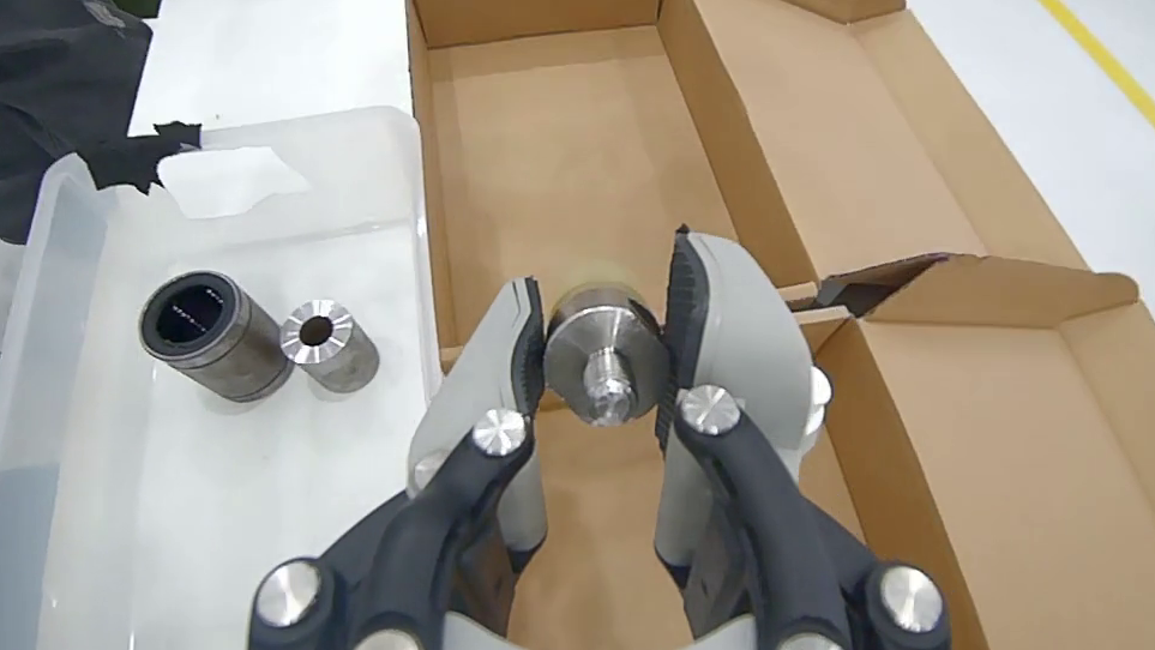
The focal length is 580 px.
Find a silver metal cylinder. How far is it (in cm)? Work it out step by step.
Pixel: (210, 355)
Opposite edges: (193, 379), (245, 292)
Apparent size = √((245 − 193)² + (379 − 292)²) = 101 px
Physical size ≈ 5.2 cm
Distance from the camera = focal length × physical size ÷ apparent size = 580 × 5.2 ÷ 101 = 29.9 cm
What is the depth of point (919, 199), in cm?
43.2
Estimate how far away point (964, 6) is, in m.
1.625
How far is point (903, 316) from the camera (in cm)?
31.9
